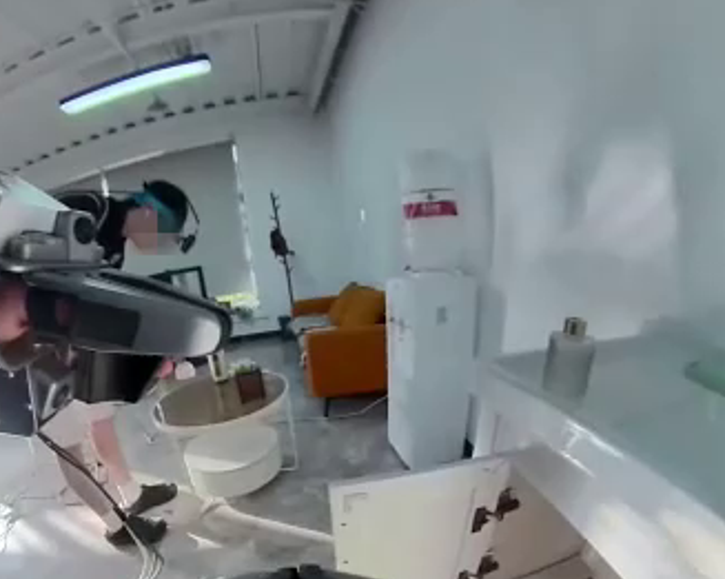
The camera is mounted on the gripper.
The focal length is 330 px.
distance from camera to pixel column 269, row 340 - 12.4 feet
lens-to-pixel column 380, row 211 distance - 8.3 feet
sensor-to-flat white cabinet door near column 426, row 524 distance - 1.5 feet
